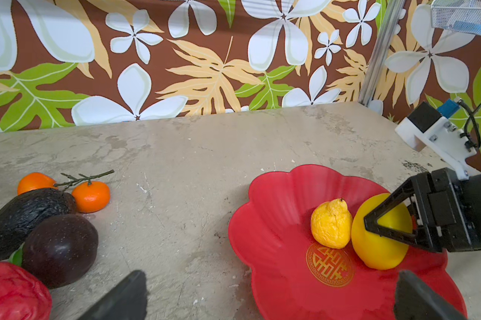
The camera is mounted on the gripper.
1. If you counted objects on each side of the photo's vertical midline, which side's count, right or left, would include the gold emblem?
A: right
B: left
A: right
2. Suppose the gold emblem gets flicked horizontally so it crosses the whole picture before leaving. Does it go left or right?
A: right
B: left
B: left
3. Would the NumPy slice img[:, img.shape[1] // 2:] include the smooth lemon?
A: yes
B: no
A: yes
